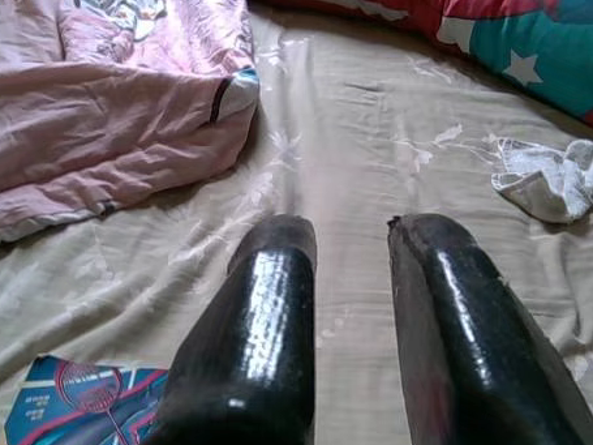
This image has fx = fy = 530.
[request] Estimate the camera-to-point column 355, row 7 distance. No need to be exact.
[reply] About 936 mm.
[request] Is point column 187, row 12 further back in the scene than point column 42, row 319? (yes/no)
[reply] Yes.
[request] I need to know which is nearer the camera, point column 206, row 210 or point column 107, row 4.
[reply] Point column 206, row 210.
